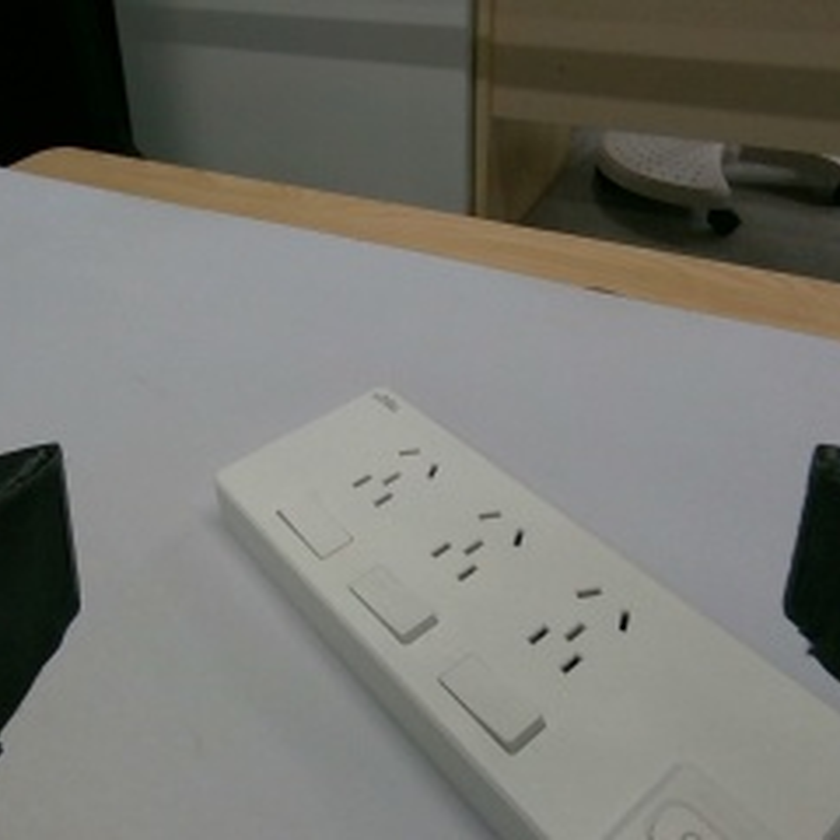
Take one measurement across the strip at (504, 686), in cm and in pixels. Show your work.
Actual size: about 8.9 cm
Edge pixels: (443, 771), (605, 547)
Apparent size = sqrt((605 - 443)^2 + (771 - 547)^2) = 276 px
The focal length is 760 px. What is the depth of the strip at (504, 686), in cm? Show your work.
Distance from the camera = focal length * actual size / apparent size = 760 * 8.9 / 276 = 24.5 cm
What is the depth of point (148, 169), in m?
0.658
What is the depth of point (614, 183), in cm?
196.2
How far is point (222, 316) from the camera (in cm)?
42.8
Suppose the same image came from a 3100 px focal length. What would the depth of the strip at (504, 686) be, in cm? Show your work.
Distance from the camera = focal length * actual size / apparent size = 3100 * 8.9 / 276 = 100.0 cm
